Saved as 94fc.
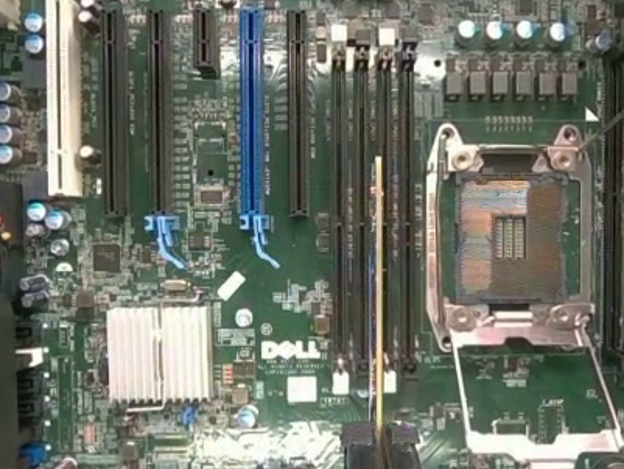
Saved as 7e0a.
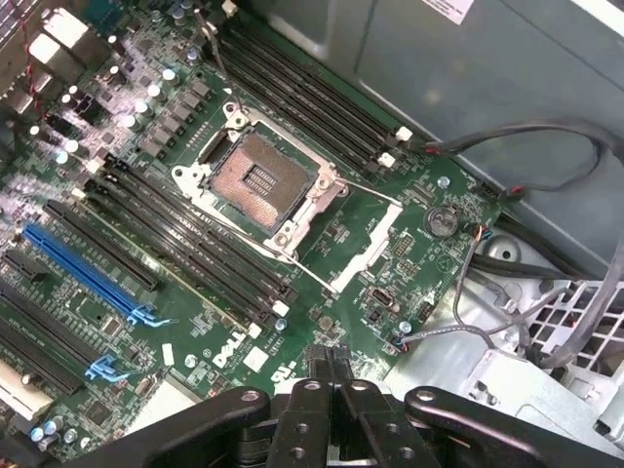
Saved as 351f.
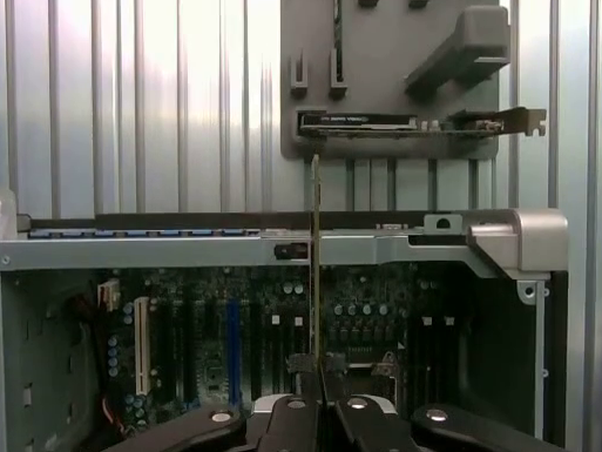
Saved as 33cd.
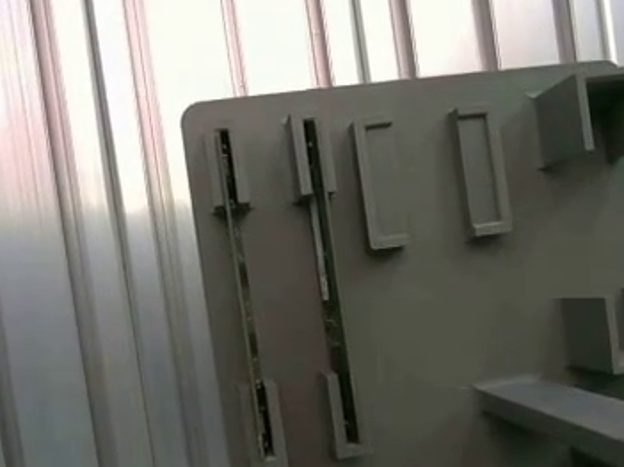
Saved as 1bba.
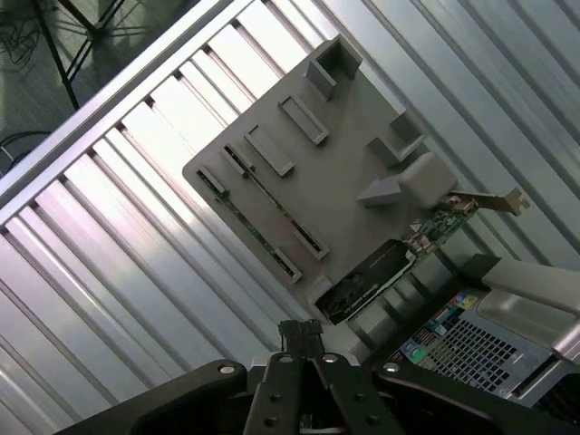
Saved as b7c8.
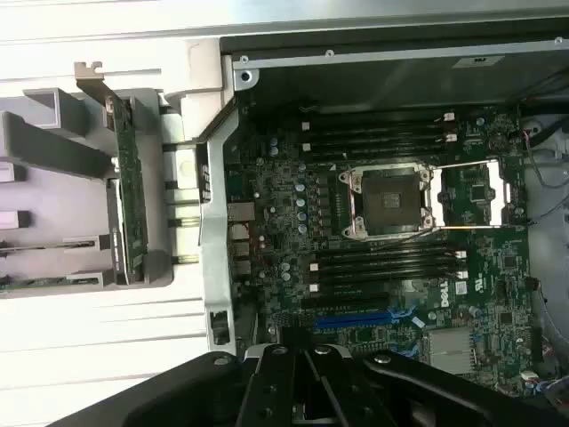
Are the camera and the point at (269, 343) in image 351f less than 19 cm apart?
Nope
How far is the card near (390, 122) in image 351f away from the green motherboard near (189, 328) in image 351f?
25 cm
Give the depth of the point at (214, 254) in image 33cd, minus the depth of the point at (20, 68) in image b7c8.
-5 cm
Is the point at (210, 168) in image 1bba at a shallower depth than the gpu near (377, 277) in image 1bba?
Nope
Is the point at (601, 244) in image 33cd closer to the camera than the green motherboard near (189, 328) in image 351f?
Yep
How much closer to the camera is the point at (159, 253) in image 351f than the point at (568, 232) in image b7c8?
9 cm
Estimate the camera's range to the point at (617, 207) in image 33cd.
33 cm
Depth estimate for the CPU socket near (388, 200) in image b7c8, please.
35 cm
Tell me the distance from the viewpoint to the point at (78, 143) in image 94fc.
28 cm
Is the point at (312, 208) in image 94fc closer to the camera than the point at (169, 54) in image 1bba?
Yep
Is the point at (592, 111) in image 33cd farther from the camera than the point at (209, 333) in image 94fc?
Yep
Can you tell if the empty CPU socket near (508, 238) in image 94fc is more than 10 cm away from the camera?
Yep
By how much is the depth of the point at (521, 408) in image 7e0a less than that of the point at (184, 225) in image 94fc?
11 cm
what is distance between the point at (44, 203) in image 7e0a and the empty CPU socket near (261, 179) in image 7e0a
15 cm
